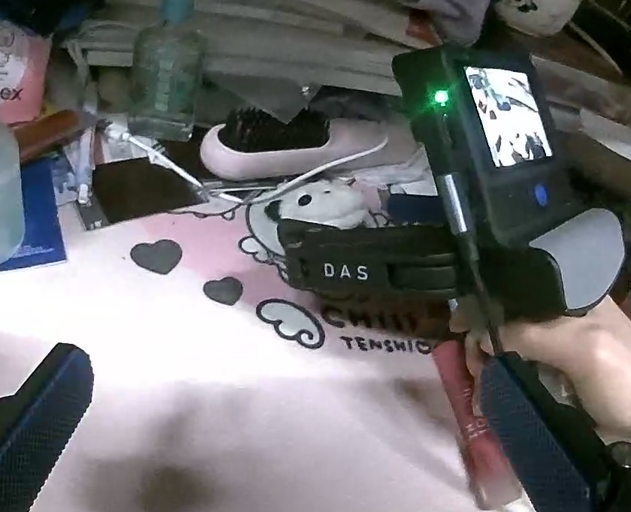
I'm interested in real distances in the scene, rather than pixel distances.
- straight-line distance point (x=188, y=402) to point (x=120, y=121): 21 centimetres
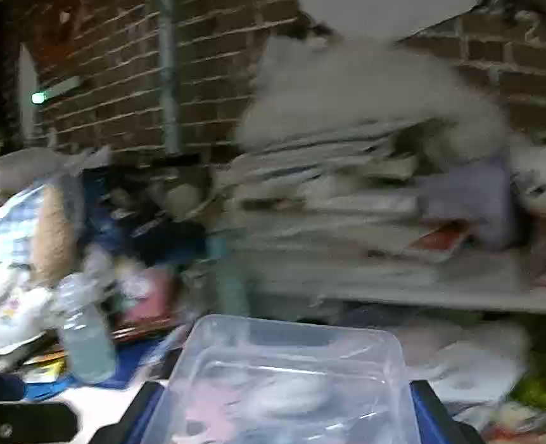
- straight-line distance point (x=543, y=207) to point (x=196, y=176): 56 centimetres
